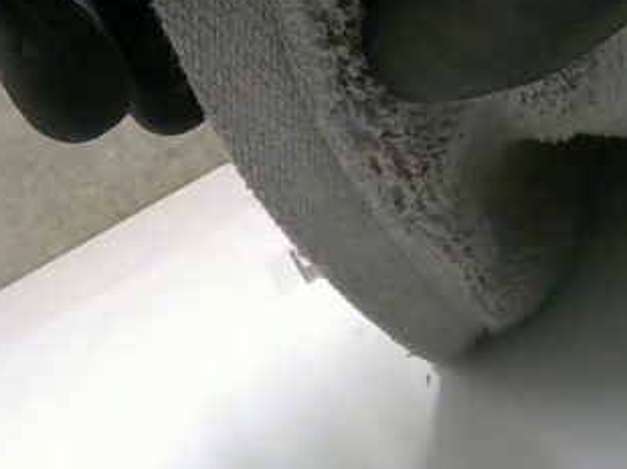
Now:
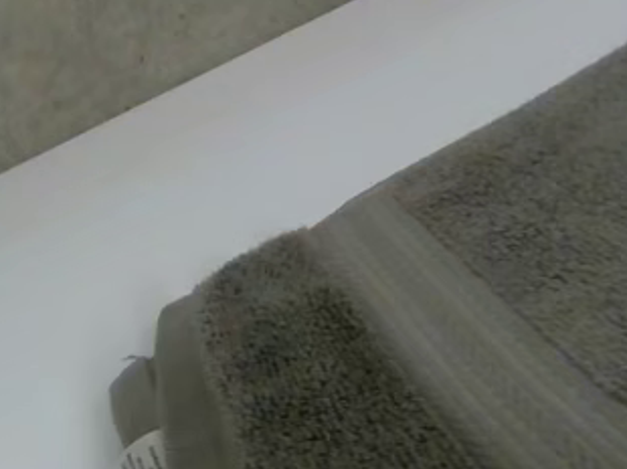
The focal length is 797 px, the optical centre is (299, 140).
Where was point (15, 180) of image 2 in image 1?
[133, 227]
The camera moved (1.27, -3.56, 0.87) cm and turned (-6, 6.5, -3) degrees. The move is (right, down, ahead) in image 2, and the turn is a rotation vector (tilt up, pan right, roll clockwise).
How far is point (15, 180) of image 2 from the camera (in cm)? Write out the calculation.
Same point in image 1: (133, 227)
Lens distortion: small
With the camera's turn undone = (133, 227) rotated by (6, -6.5, 3) degrees = (35, 133)
Parallax in y = 133 - 180 = -47 px
Pixels from centre = 133 - 140 = -7 px
Depth = (focal length * move down - pixels from centre * move ahead) / parallax = (797 * (-3.56) - (-7) * 0.87) / (-47) = (-2837.32 - (-6.09)) / (-47) = -2831.23 / (-47) = 60.2 cm
